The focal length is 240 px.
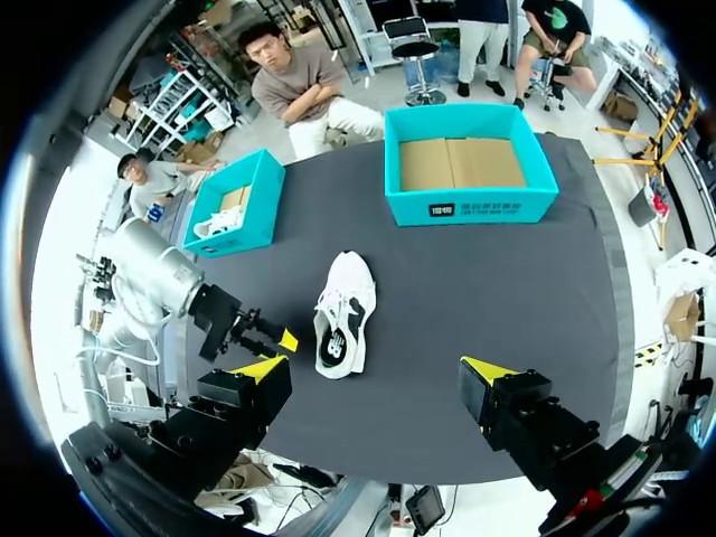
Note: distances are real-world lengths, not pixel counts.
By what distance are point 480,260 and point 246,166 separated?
81.4 cm

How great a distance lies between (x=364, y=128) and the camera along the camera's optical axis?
117.2 centimetres

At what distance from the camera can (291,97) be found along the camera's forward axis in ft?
3.15

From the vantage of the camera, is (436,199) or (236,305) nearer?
(236,305)

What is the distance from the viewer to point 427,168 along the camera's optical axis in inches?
23.31

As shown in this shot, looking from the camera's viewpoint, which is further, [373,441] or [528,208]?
[373,441]

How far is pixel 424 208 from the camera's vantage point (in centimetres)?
48.6

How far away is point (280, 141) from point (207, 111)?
1757 mm

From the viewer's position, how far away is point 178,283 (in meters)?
0.26

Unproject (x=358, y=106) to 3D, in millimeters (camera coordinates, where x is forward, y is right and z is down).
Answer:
(1131, -103, -999)

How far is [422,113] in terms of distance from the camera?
20.39 inches

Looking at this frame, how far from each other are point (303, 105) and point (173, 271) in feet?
3.90

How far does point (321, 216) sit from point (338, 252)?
0.13m

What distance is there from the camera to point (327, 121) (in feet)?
3.88

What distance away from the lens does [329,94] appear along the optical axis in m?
1.02

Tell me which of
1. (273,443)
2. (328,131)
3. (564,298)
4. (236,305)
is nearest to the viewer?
(236,305)

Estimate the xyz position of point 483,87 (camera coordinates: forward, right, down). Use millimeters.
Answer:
(1575, 1063, -1849)

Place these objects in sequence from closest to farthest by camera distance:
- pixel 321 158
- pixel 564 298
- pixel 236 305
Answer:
pixel 236 305, pixel 564 298, pixel 321 158

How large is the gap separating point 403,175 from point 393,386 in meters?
0.54

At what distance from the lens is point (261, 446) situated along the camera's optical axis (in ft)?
1.74

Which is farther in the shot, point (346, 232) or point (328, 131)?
point (328, 131)

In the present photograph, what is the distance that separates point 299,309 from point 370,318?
201 millimetres

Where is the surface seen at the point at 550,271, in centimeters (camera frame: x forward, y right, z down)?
(44.6, 41.6, -1.0)
